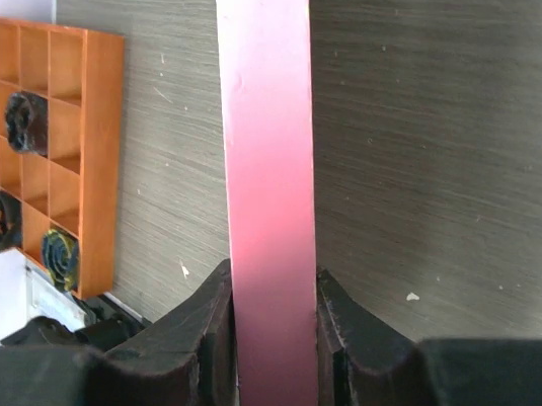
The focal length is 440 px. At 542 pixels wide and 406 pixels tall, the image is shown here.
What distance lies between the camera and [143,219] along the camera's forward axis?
1.850 ft

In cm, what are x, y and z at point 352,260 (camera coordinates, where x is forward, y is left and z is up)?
(37.8, -7.1, -5.0)

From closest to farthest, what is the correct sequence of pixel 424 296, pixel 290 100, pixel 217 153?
pixel 290 100
pixel 424 296
pixel 217 153

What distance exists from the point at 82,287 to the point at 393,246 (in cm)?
43.1

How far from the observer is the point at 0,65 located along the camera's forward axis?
663 mm

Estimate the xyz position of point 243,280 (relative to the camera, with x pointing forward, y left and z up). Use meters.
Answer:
(0.115, 0.007, -0.021)

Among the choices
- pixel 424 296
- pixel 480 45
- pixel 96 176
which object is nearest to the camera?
pixel 480 45

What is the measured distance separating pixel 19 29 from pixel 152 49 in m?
0.228

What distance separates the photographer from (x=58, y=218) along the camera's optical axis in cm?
60.6

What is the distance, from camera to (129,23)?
1.746 feet

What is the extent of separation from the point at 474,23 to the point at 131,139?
41.1 centimetres

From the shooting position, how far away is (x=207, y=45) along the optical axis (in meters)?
0.457

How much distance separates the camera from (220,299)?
107mm

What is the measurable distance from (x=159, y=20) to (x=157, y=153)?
0.484ft

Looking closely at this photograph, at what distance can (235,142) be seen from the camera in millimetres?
111

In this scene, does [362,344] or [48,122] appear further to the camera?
[48,122]

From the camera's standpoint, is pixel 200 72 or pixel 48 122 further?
pixel 48 122

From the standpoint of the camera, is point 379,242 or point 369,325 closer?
point 369,325

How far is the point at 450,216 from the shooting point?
1.051ft

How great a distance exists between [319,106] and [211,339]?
0.323m

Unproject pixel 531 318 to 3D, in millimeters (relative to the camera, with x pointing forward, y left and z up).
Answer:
(292, -180, -80)

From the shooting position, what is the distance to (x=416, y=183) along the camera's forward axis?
13.16 inches

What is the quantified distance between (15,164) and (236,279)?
701 mm
